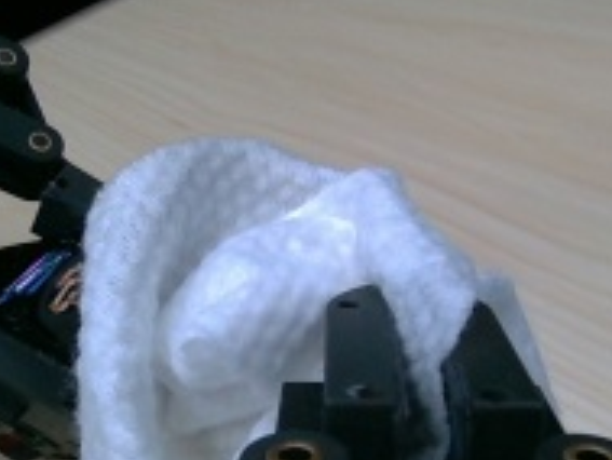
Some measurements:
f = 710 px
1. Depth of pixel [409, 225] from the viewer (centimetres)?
10.1 centimetres.
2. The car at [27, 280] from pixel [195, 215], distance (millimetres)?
66 millimetres.
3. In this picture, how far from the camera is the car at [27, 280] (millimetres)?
159 millimetres.
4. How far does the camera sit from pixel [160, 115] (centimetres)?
40.6 centimetres.
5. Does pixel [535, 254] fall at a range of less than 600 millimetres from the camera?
Yes.
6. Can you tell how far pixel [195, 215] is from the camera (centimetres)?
11.3 centimetres.
